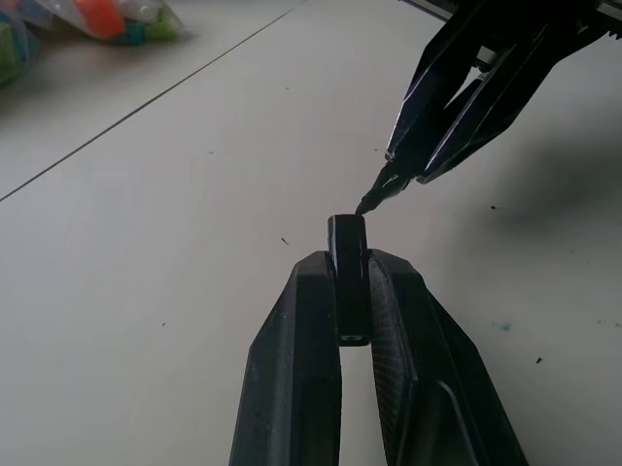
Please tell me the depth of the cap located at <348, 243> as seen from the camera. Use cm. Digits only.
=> 9.6
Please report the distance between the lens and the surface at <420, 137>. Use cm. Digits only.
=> 11.7
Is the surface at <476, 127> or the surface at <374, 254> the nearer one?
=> surface at <374, 254>
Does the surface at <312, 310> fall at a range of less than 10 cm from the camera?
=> yep
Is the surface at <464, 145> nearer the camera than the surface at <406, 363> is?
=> nope
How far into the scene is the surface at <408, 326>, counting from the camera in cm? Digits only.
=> 6.6
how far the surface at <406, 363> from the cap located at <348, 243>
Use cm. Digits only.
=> 4.0
